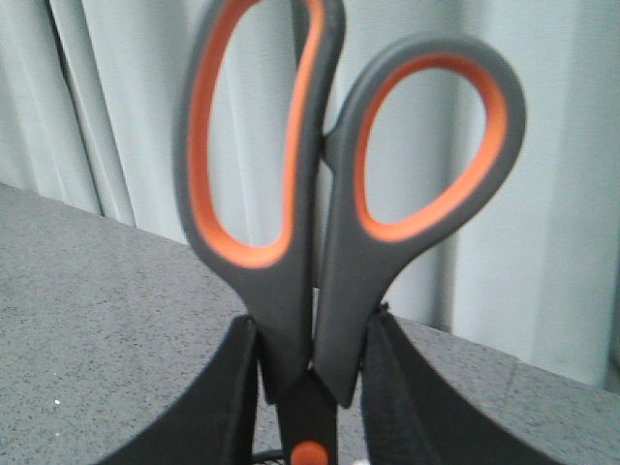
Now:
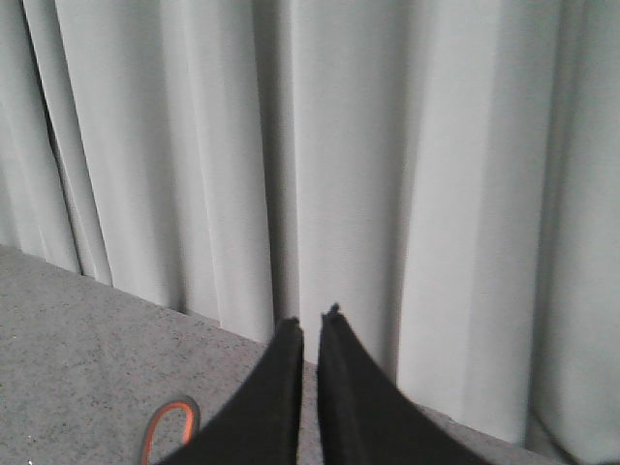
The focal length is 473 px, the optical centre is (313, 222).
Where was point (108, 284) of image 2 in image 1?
[131, 224]
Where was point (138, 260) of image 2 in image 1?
[162, 196]
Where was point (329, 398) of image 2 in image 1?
on the gripper
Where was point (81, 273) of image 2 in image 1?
[102, 215]
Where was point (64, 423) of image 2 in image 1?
[92, 361]
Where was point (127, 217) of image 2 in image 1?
[150, 148]
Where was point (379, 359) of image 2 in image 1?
[430, 301]
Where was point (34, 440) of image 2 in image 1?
[59, 377]
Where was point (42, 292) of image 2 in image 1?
[62, 232]
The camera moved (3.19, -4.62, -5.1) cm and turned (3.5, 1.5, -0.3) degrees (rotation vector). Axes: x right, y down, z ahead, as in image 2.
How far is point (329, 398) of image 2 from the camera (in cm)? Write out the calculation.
Same point in image 1: it moves with the camera, so can't triangulate
Depth by eye ≈ 8.8 cm
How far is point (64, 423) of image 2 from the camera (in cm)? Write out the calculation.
Same point in image 1: (92, 361)
Lens distortion: small
Corrected for the turn = (92, 361) rotated by (-3.5, -1.5, 0.3) degrees = (71, 394)
Disparity in y = 394 − 423 = -29 px
Pixels from centre = 394 − 222 = 172 px
Depth = (focal length × move down − pixels from centre × move ahead) / disparity = (473 × (-4.62) − 172 × (-5.1)) / (-29) = (-2185.26 − (-877.2)) / (-29) = -1308.06 / (-29) = 45.1 cm
